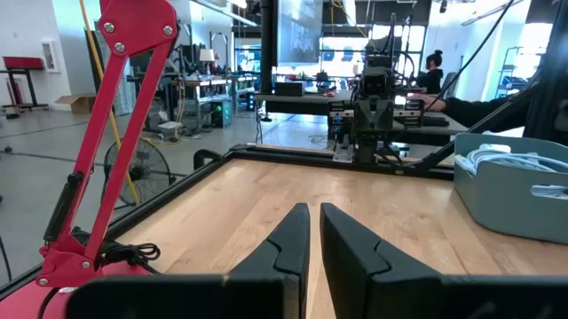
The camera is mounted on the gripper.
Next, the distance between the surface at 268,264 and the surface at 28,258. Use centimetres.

237.3

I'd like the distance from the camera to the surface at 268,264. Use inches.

2.4

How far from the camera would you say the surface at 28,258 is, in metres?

1.744

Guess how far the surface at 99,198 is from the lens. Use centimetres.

258.7

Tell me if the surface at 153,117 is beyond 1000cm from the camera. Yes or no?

No.

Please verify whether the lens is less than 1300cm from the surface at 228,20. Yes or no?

Yes.

